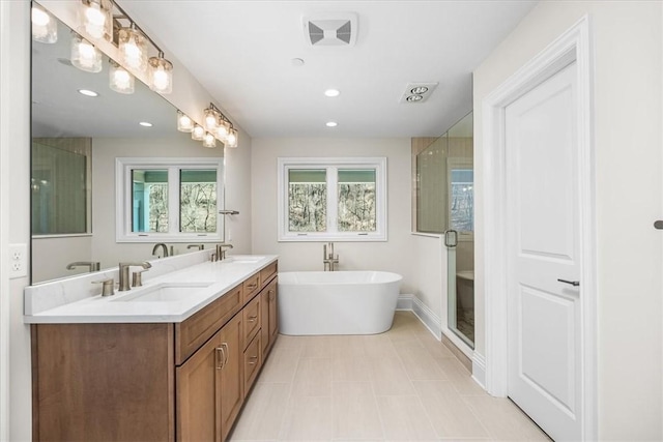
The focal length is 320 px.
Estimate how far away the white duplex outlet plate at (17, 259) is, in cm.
120.8
